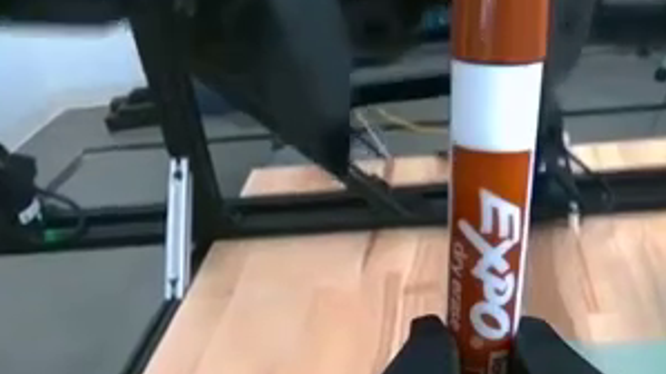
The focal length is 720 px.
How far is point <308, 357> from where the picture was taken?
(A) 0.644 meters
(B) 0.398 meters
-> (A)
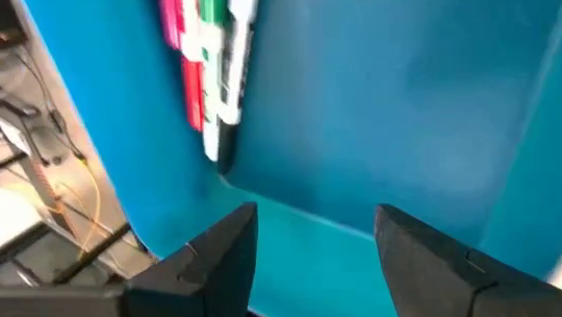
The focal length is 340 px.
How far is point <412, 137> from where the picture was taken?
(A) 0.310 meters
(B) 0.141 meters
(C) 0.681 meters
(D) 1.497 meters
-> (B)
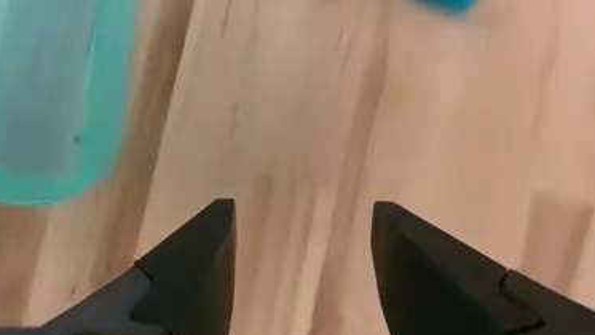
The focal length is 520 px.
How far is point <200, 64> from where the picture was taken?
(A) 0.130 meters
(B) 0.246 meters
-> (B)
